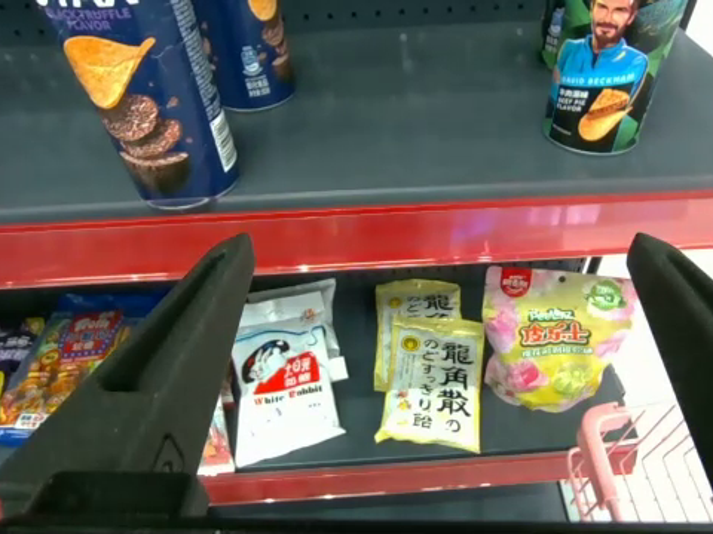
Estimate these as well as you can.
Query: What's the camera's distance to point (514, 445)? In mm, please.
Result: 623
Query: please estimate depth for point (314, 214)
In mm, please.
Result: 304
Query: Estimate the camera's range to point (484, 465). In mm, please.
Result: 620
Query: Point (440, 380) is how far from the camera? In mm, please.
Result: 665
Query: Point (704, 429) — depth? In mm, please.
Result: 87
